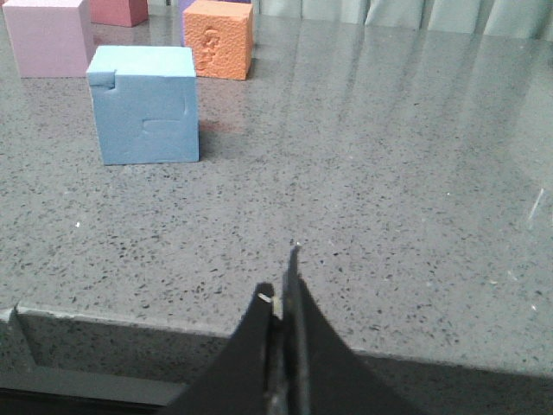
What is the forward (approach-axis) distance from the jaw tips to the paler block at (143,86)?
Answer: 161 mm from the fingertips.
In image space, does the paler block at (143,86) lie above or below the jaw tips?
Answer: In the shot, the paler block at (143,86) is above the jaw tips.
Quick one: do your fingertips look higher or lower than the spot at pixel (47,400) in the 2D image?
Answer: The fingertips are higher in the 2D image.
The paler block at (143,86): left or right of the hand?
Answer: left
